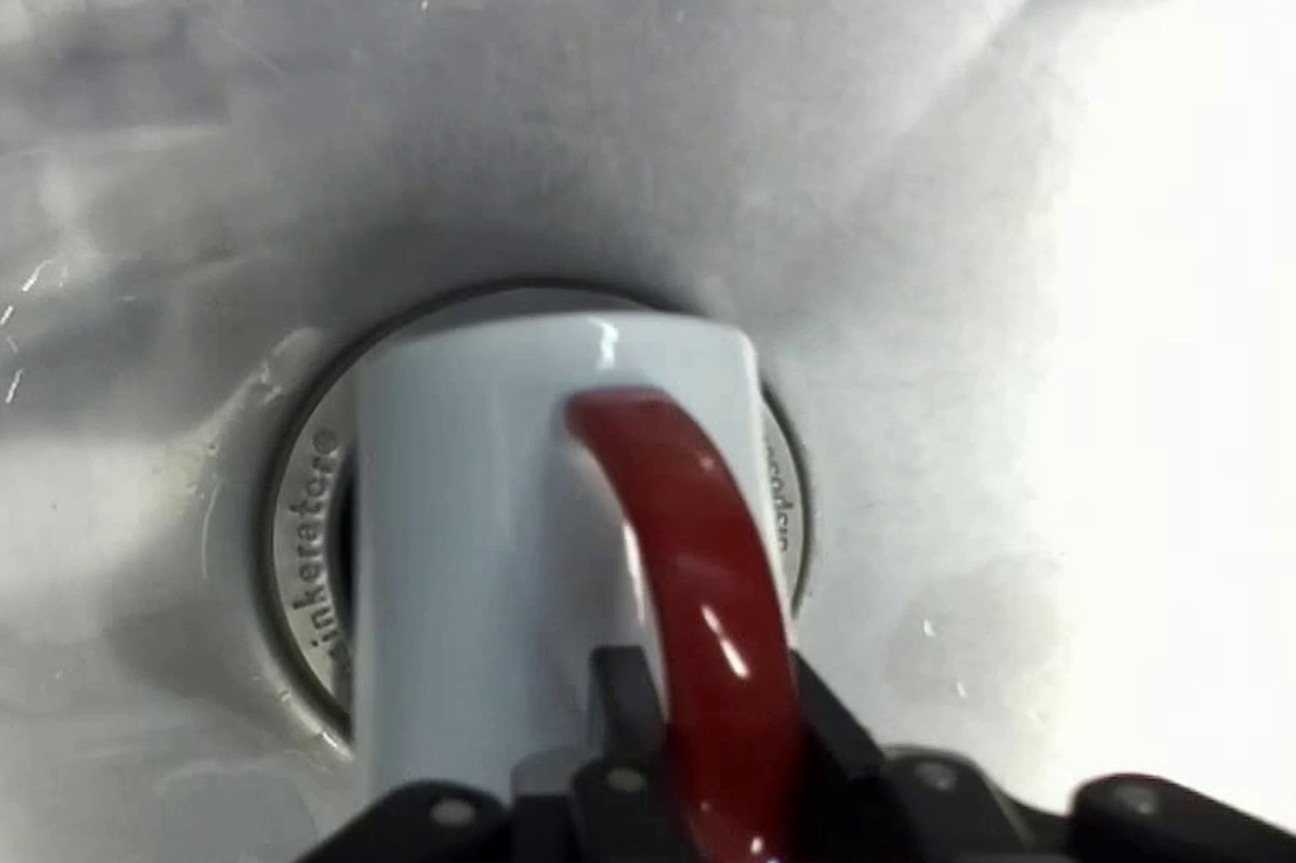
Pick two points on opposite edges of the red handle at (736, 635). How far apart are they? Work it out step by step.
Real size ≈ 1.6 cm
Opposite edges: (661, 658), (786, 620)
Apparent size = √((786 - 661)² + (658 - 620)²) = 131 px
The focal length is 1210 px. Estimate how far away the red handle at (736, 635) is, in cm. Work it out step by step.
Distance from the camera = focal length · real size / apparent size = 1210 · 1.6 / 131 = 14.8 cm
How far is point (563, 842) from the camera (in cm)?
12.5
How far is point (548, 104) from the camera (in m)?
0.224
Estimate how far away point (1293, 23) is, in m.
0.222
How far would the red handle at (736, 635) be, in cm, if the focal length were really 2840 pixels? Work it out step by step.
Distance from the camera = focal length · real size / apparent size = 2840 · 1.6 / 131 = 34.7 cm
